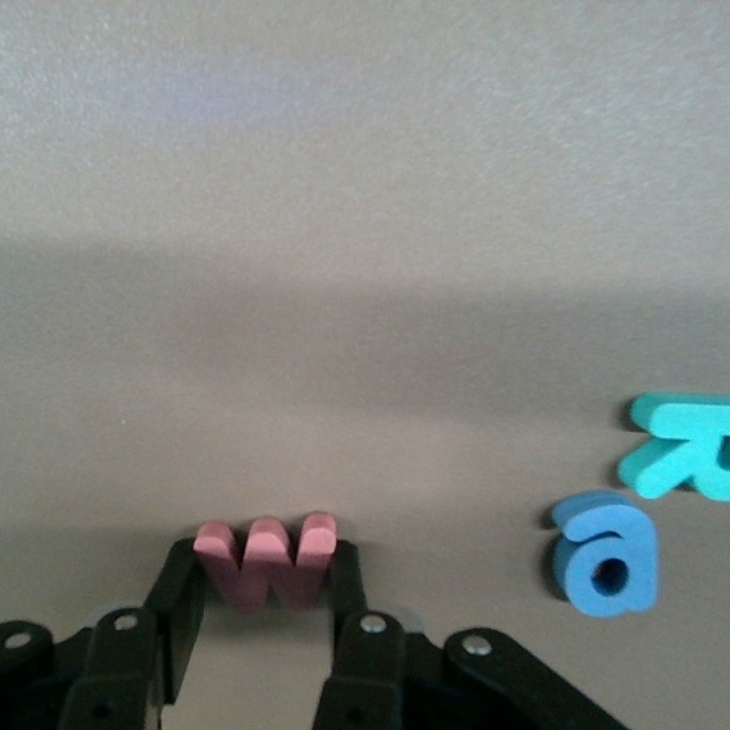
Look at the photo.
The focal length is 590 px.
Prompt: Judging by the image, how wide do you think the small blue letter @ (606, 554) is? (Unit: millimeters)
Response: ~25 mm.

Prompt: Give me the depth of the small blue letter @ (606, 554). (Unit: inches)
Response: ~5.9 in.

